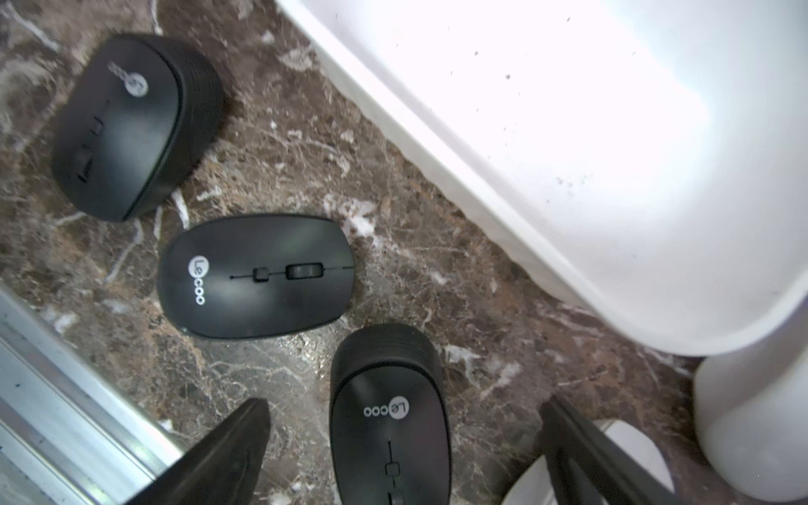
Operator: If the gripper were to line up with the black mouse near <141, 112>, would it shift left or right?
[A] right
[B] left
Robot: [B]
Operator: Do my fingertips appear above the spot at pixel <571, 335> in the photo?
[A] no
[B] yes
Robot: [A]
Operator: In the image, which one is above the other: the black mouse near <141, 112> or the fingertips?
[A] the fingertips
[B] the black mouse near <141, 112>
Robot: [B]
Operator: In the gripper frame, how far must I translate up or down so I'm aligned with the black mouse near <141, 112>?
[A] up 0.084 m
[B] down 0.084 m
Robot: [A]
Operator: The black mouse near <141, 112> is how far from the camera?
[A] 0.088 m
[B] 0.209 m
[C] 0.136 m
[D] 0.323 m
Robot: [C]
